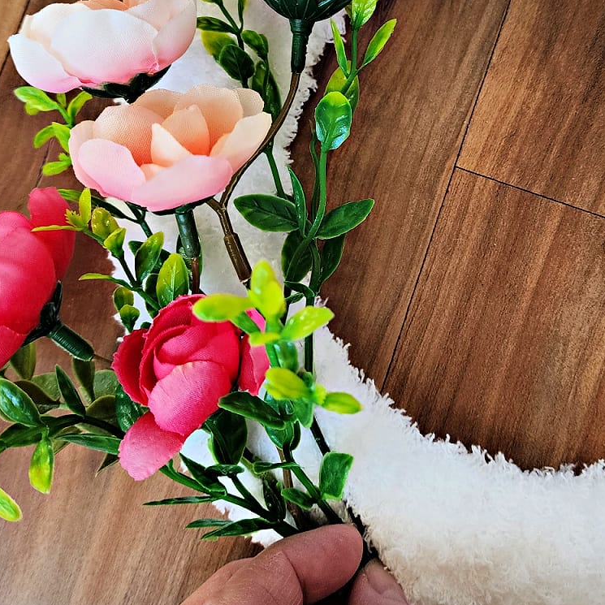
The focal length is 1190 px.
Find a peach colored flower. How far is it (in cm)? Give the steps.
Pixel: (168, 144)
Edge pixels: (75, 167), (270, 121)
Size in the image = √((270 - 75)² + (167 - 121)²) = 200 px
Actual size ≈ 4.3 cm
Depth = focal length · actual size / size in the image = 1190 · 4.3 / 200 = 25.6 cm
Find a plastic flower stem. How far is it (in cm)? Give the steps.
Pixel: (233, 183)
Edge pixels: (231, 261), (293, 74)
Size in the image = √((293 - 231)² + (261 - 74)²) = 197 px
Actual size ≈ 5.0 cm
Depth = focal length · actual size / size in the image = 1190 · 5.0 / 197 = 30.2 cm
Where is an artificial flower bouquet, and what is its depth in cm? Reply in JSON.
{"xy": [159, 275], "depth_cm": 27.0}
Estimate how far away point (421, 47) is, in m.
0.374
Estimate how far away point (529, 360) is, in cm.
36.3
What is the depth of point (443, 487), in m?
0.345
